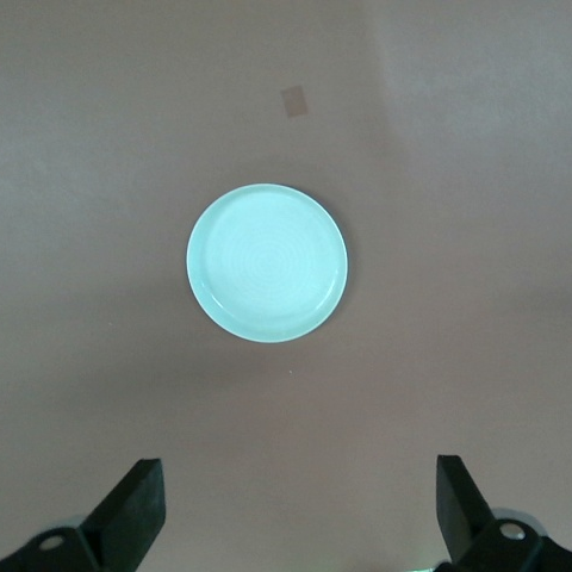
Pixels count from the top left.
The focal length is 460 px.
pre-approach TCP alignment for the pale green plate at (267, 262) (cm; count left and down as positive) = (+6.5, -6.2)
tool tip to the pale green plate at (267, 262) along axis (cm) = 38.7
